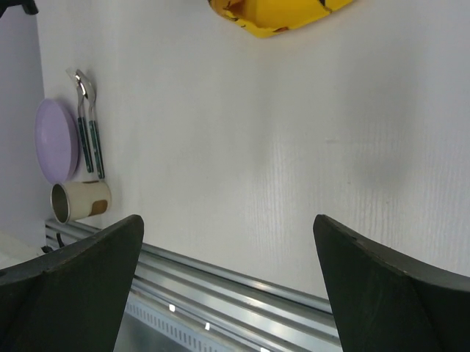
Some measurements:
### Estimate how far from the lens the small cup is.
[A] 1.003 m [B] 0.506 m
[B] 0.506 m

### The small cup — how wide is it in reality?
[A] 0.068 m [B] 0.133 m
[A] 0.068 m

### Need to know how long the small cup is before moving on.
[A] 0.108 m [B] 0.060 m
[A] 0.108 m

